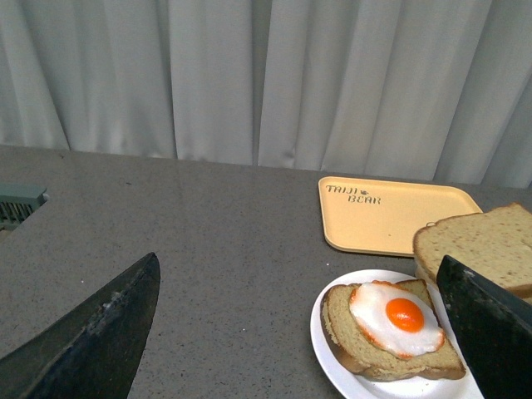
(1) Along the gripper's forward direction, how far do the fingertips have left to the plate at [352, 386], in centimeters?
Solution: Approx. 11.3 cm
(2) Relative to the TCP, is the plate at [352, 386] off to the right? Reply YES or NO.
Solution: YES
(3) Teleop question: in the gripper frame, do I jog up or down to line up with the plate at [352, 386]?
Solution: Down
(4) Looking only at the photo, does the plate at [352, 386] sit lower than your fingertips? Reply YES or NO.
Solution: YES
